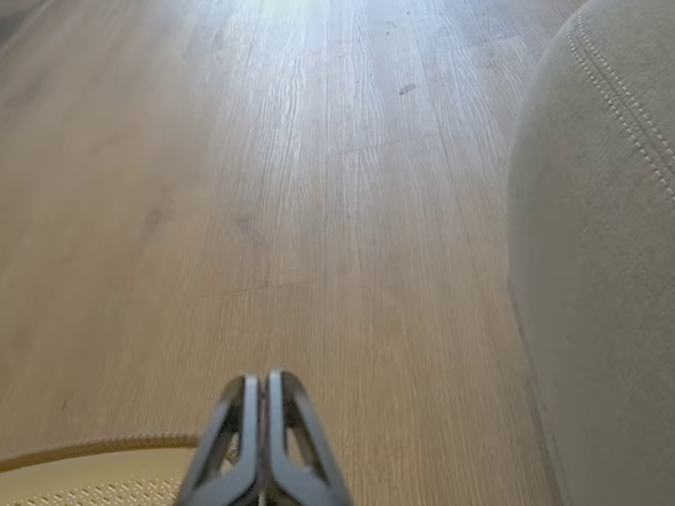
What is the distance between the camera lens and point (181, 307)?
79.1 cm

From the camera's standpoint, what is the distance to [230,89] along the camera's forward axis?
4.206ft

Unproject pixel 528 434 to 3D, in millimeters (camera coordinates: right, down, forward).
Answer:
(168, 163, 563)

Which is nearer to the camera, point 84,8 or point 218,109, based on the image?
point 218,109

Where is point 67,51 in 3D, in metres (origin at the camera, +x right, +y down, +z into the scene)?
(-0.793, -0.595, 1.761)

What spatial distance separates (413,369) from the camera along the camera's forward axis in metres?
0.64

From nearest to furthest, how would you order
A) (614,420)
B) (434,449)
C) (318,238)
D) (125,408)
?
(614,420), (434,449), (125,408), (318,238)

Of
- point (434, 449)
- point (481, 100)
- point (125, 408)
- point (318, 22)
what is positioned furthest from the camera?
point (318, 22)

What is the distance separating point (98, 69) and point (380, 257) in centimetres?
114.9

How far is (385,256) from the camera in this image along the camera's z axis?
0.79m

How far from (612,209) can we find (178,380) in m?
0.52

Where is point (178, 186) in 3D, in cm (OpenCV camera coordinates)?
(-27.0, -11.3, 103.1)

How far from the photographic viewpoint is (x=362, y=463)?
0.57 metres

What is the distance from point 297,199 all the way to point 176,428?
0.41 m

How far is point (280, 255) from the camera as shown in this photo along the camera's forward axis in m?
0.83

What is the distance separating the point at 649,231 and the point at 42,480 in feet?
1.50

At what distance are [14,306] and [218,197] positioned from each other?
0.36m

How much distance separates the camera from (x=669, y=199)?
0.895ft

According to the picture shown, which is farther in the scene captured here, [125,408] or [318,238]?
[318,238]

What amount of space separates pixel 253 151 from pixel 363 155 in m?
0.21

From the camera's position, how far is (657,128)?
0.30m

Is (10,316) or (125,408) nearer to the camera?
(125,408)

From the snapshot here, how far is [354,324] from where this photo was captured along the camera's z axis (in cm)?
70.5
